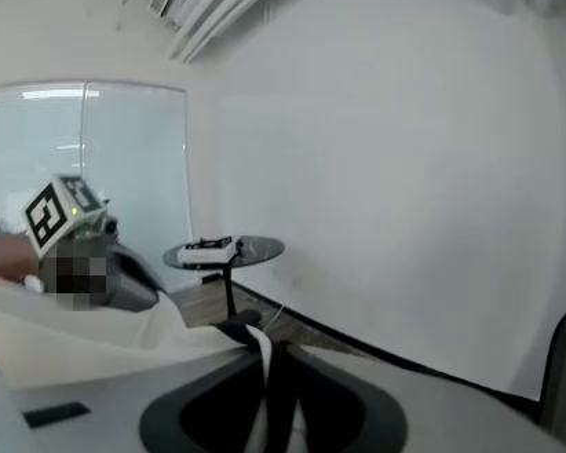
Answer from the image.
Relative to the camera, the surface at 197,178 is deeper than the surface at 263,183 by 1.8 ft.
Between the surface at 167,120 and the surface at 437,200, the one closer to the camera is the surface at 437,200.
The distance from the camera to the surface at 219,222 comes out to 7.8 ft.
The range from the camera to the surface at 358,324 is 4.2 ft.
